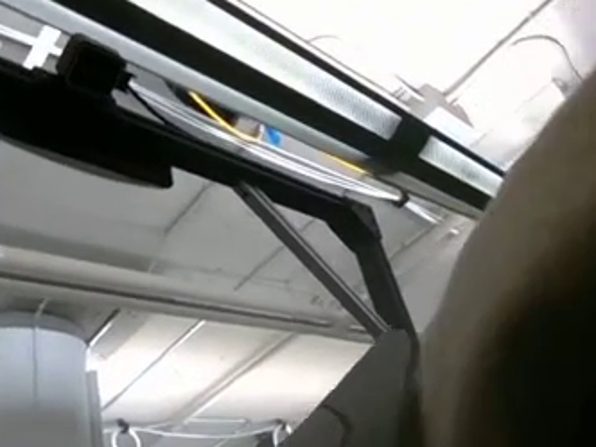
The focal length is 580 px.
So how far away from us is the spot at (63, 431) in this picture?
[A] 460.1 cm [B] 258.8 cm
B
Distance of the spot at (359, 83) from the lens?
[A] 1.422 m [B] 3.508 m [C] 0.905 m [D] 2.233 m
A
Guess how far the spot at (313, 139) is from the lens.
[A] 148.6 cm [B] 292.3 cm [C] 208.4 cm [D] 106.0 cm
A
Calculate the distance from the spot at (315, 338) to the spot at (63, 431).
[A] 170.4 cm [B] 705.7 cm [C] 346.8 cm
A
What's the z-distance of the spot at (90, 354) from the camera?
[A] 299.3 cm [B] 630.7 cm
A
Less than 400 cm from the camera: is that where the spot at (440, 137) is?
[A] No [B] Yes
B
